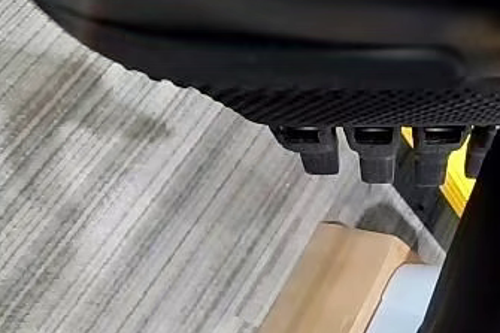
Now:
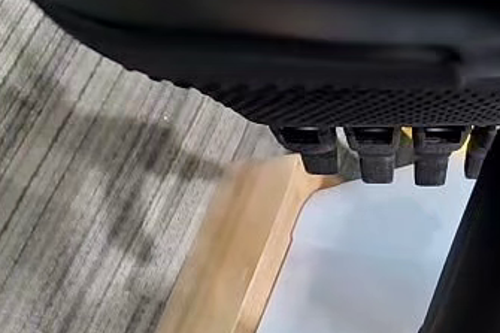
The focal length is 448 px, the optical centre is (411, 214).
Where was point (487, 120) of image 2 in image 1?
on the gripper
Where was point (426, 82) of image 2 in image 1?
on the gripper
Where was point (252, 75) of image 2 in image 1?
on the gripper
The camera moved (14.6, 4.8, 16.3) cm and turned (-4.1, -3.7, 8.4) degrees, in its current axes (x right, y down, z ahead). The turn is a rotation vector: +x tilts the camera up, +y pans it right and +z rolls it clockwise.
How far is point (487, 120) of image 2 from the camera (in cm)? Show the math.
Match in image 1: it moves with the camera, so can't triangulate
Depth by eye ~ 9.3 cm
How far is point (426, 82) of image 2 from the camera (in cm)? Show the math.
Match in image 1: it moves with the camera, so can't triangulate
Depth by eye ~ 6.3 cm
